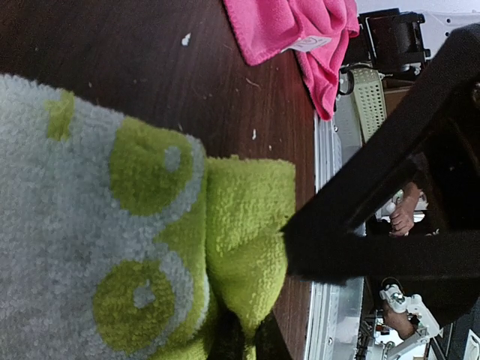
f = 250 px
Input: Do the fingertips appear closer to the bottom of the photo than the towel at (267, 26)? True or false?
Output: True.
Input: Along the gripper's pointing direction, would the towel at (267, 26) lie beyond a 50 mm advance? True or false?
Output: True.
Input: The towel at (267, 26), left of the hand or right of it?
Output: Right.
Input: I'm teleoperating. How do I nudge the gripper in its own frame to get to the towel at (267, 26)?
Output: Right 12 mm; up 126 mm; forward 118 mm.
